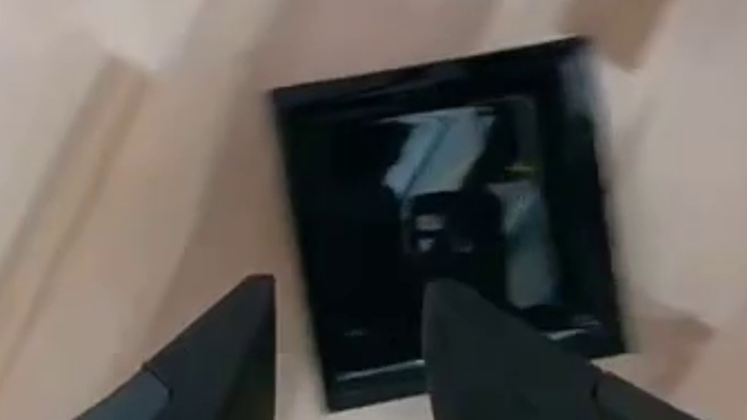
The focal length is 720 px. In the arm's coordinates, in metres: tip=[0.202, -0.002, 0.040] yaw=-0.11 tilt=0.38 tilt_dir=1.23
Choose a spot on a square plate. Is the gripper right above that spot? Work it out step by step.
Square plate: at (452, 218)
Where the gripper would land: (331, 288)
Gap right in the picture ≈ 0.025 m
Gap up in the picture ≈ 0.014 m
Picture right, in the arm's axes = (cos(yaw), sin(yaw)) = (cos(-0.11), sin(-0.11)) = (0.994, -0.110)
Picture up, in the arm's axes = (-sin(yaw), cos(yaw)) = (0.110, 0.994)
Move = gap right × picture right + gap up × picture up = 0.025 × (0.994, -0.110) + 0.014 × (0.110, 0.994) = (0.026, 0.011) m
New position = tip + move = (0.202, -0.002) + (0.026, 0.011) = (0.228, 0.009) m
Distance to move = √(0.026² + 0.011²) = 0.028 m
Lined up (within 0.02 m)? 0.028 ≥ 0.02, so no
